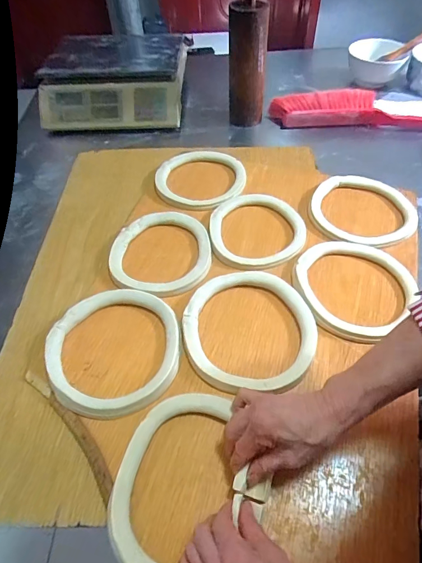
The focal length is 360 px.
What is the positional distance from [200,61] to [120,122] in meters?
0.403

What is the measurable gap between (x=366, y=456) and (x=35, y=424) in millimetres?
406

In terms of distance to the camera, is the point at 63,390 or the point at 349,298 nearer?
the point at 63,390

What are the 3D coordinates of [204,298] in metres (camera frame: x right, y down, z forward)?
(-0.010, 0.025, 0.549)

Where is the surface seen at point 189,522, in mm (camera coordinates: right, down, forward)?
(-23, 257, 389)

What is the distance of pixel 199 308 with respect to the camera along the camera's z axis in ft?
1.778

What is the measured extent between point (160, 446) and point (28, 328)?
281 millimetres

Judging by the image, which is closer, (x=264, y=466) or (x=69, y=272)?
(x=264, y=466)

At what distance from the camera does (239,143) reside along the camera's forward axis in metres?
0.880

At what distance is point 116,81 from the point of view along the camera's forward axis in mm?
906

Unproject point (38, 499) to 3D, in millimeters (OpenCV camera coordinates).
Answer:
(-194, 246, 412)

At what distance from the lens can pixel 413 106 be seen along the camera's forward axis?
0.918 metres

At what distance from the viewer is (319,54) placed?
1172mm

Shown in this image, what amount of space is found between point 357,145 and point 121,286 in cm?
63.9

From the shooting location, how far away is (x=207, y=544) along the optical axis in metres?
0.333

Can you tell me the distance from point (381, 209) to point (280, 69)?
64.8cm

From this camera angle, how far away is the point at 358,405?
34.7 centimetres

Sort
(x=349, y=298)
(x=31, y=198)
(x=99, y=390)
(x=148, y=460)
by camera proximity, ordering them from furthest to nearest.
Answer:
(x=31, y=198) > (x=349, y=298) > (x=99, y=390) > (x=148, y=460)

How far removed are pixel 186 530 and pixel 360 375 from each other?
24.3 centimetres

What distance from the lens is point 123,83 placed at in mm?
903

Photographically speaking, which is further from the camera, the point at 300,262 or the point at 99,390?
the point at 300,262

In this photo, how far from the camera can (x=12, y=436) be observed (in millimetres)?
459

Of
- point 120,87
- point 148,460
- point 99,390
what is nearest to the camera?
point 148,460
